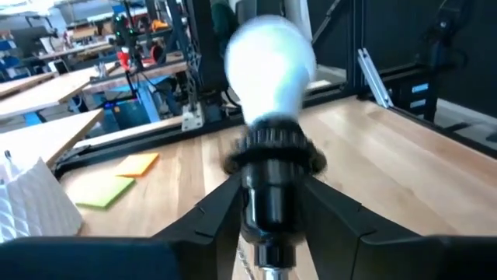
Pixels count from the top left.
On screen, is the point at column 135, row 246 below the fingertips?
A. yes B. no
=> A
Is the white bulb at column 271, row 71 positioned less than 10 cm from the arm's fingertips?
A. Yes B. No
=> A
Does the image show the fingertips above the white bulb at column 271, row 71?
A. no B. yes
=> A
